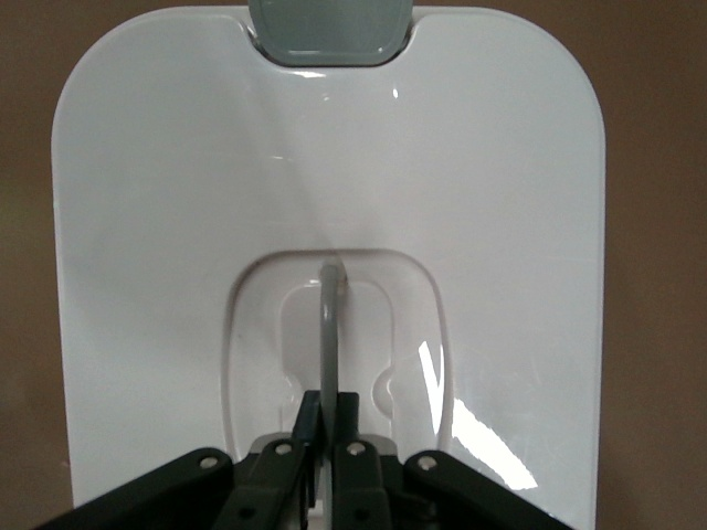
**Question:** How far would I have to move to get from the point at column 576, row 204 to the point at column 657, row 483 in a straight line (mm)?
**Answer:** 494

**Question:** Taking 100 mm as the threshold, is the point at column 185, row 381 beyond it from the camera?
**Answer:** yes

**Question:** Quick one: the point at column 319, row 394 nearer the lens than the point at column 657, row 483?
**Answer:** yes

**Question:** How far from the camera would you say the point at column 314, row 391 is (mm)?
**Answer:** 163

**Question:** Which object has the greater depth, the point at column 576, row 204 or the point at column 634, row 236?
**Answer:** point at column 634, row 236

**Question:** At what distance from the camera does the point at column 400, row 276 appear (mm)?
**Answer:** 177

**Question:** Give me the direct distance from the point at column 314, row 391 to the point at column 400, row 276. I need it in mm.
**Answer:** 57

